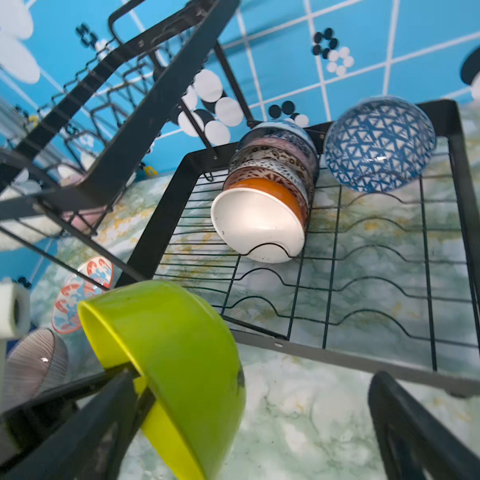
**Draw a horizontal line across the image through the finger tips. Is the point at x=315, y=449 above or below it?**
Below

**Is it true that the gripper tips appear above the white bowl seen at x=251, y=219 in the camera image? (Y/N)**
N

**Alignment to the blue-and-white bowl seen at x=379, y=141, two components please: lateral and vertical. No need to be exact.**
6 inches to the right; 1 inch up

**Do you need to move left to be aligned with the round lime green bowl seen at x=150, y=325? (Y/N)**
Y

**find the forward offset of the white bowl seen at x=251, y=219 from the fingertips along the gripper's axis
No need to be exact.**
Approximately 11 inches

